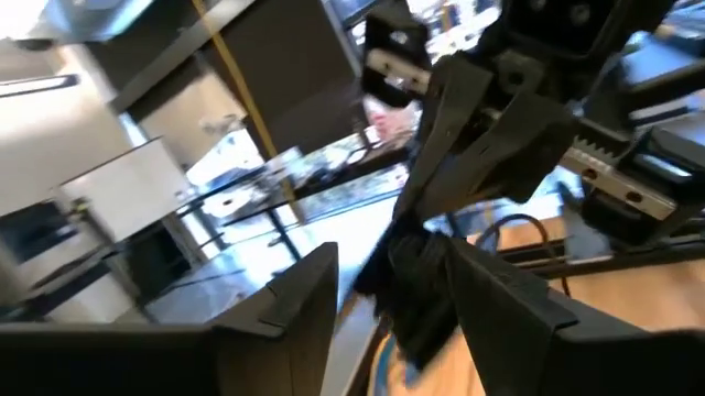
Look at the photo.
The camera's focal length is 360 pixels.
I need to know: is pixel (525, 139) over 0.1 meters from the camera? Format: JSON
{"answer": true}
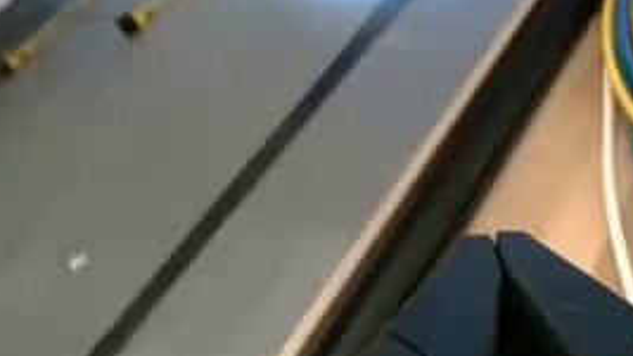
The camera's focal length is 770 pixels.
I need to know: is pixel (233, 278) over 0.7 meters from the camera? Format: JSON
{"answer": true}
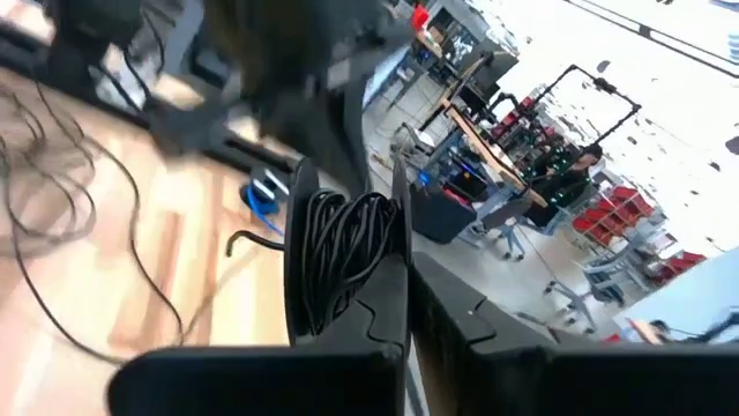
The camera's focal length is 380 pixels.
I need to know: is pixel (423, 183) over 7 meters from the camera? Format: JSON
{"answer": false}
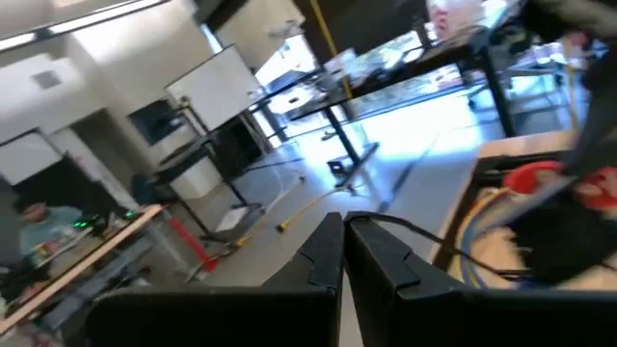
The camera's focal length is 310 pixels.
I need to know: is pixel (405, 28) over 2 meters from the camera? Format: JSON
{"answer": true}
